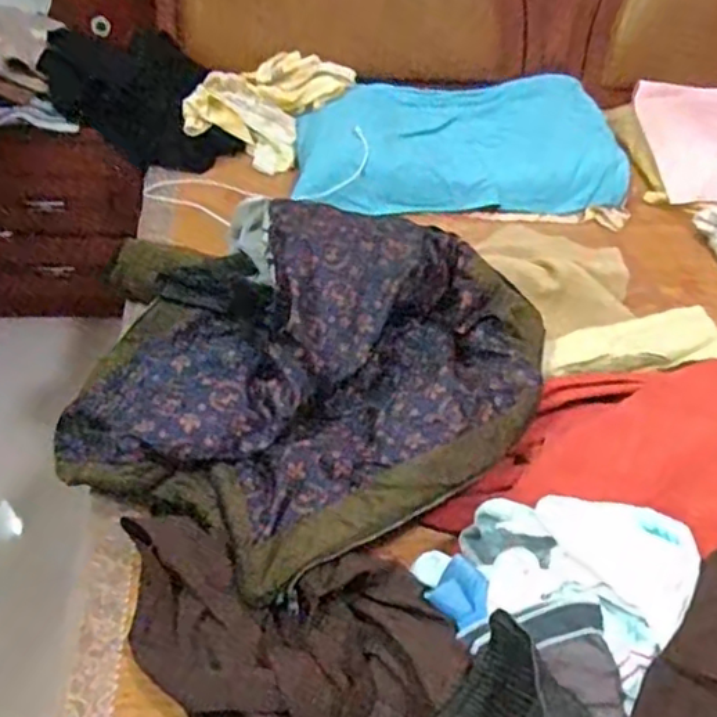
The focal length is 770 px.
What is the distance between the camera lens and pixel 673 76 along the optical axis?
1.863m

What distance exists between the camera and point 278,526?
0.804 m

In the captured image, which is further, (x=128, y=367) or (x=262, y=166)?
(x=262, y=166)

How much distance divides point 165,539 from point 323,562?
0.570 ft

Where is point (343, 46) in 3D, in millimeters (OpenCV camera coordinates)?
(-34, -723, 1772)

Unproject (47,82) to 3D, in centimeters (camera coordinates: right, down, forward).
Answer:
(-59.9, -53.3, 147.6)

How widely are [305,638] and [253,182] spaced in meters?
1.032

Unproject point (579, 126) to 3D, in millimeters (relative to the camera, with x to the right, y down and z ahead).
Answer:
(453, -476, 1572)

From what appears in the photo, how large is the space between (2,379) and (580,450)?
142.3 centimetres

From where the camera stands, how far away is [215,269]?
1051 millimetres

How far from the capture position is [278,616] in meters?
0.750

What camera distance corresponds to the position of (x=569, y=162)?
5.032 feet

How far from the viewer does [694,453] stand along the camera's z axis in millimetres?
858

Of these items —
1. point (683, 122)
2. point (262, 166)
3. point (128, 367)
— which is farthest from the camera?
point (683, 122)

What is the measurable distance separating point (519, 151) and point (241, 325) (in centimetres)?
78.0

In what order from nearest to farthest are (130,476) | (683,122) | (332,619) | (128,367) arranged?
1. (332,619)
2. (130,476)
3. (128,367)
4. (683,122)

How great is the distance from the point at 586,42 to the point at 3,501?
178.0 cm

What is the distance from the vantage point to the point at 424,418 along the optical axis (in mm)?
861

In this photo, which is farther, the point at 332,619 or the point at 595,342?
the point at 595,342

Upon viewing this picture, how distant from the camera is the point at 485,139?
5.063 feet

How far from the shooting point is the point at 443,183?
147.7 centimetres

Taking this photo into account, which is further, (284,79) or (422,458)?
(284,79)

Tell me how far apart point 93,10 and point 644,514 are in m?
1.527
